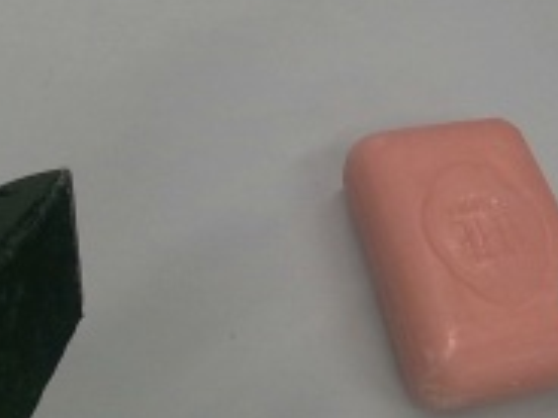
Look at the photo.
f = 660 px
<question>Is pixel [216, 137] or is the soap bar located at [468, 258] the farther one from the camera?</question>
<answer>Pixel [216, 137].</answer>
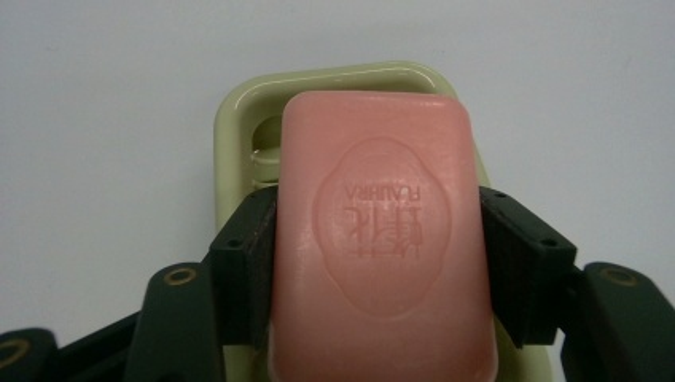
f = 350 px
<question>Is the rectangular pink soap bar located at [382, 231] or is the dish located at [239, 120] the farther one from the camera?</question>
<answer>The dish.</answer>
